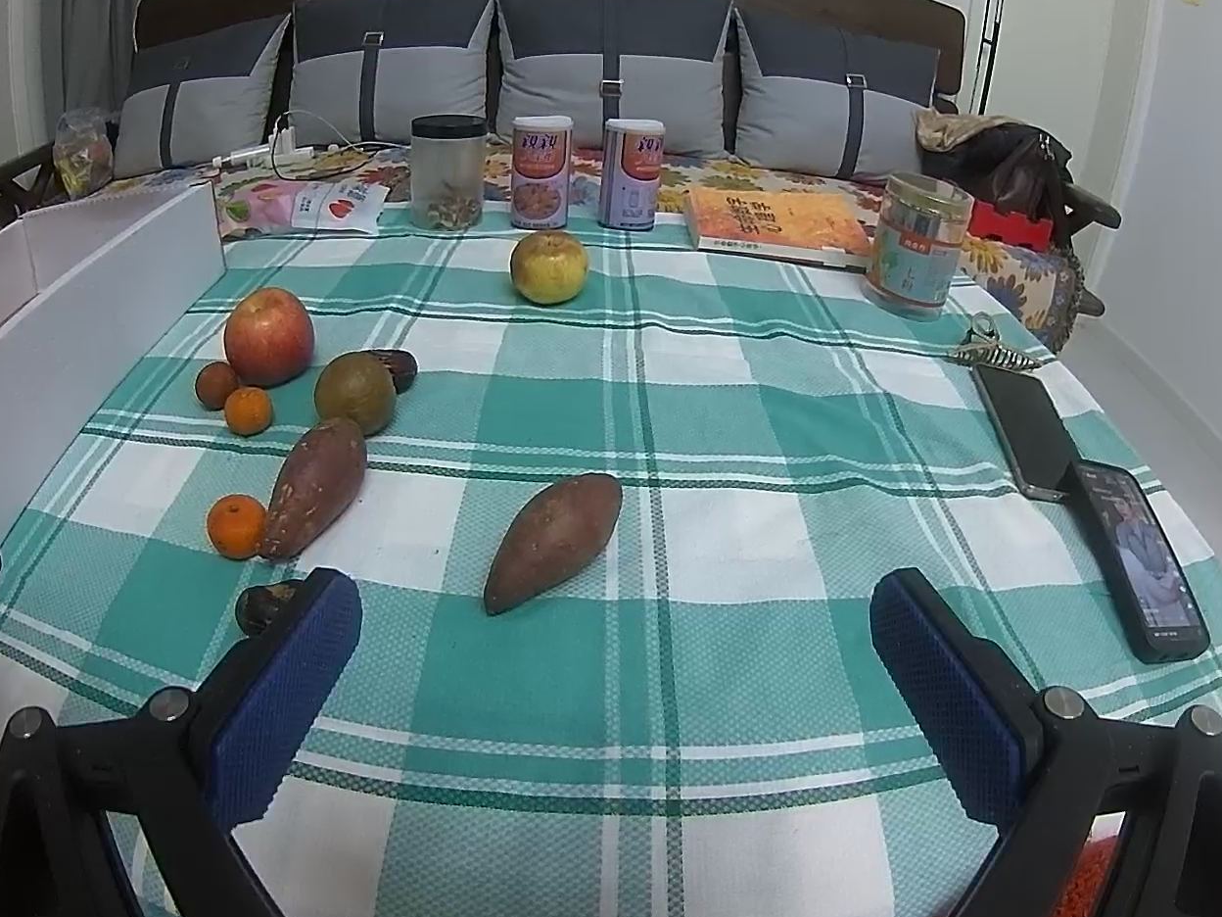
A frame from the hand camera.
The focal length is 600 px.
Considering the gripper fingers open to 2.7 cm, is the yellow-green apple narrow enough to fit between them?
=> No
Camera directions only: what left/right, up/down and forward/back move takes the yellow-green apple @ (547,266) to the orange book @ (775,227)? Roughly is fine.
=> Right 23 cm, up 9 cm and forward 17 cm
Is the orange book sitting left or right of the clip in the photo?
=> Left
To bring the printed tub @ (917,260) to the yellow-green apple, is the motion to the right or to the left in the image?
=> Left
